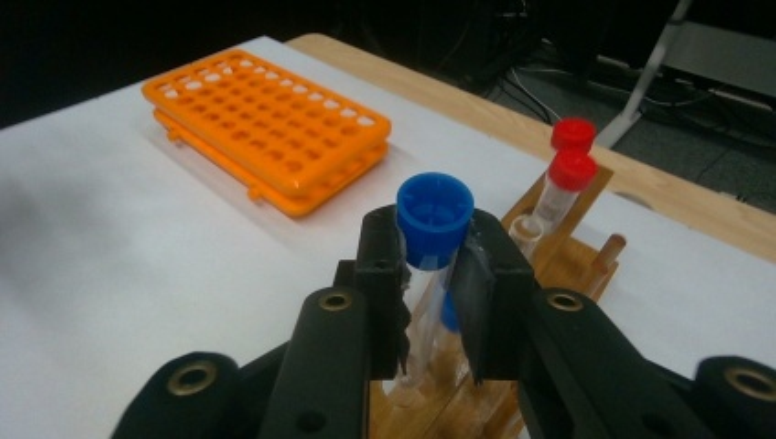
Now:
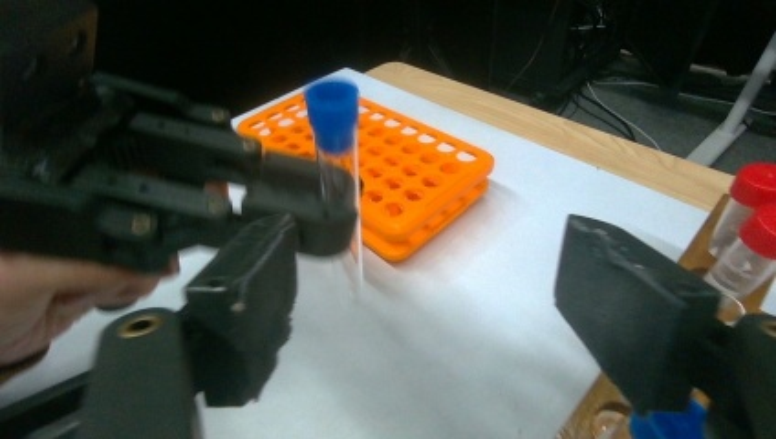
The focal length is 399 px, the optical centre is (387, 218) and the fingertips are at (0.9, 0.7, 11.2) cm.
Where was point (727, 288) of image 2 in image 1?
[545, 219]
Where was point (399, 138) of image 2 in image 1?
[306, 102]
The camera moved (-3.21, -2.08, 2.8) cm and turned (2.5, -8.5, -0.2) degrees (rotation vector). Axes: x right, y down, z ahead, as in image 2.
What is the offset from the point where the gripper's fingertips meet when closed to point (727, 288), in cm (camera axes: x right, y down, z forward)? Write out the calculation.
In image 1: (545, 219)
Lens distortion: small
Without the rotation = (545, 219) rotated by (-2.5, 8.5, 0.2) degrees = (619, 238)
Shift in x = 619 - 727 = -108 px
Pixels from centre = 619 - 387 = 232 px
Depth = (focal length × move right - pixels from centre × move ahead) / shift = (399 × (-3.21) - 232 × 2.8) / (-108) = (-1280.79 - 649.6) / (-108) = -1930.39 / (-108) = 17.9 cm
Right of the camera ≈ 15.4 cm
Down from the camera ≈ 3.1 cm
From the fingertips = (right, down, depth) - fingertips = (15.4, 3.1, 17.9) - (0.9, 0.7, 11.2) = (14.5, 2.4, 6.7) cm
Between the fingers? no
